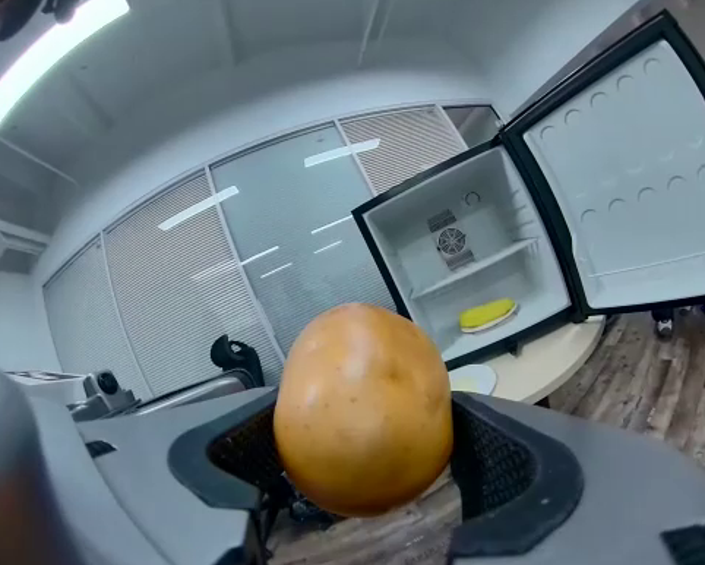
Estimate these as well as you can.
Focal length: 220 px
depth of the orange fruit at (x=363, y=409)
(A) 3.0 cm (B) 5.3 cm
B
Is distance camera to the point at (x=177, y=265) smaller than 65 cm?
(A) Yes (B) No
B
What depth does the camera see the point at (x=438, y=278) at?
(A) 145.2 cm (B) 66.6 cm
B
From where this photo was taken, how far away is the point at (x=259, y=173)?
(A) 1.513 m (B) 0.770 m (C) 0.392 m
A
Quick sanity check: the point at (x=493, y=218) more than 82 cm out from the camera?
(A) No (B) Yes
A
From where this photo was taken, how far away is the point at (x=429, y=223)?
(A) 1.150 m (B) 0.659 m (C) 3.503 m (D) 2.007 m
B
